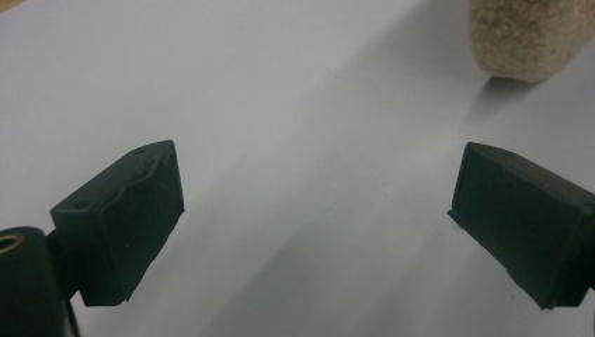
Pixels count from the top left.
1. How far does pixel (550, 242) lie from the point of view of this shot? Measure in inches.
approx. 2.6 inches
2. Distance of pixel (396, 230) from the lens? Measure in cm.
approx. 13.2 centimeters
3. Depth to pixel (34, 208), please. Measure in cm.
approx. 16.3 centimeters
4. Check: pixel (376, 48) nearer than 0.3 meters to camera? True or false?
true
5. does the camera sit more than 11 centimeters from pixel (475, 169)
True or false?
false
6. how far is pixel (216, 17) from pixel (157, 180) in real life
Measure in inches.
approx. 7.8 inches
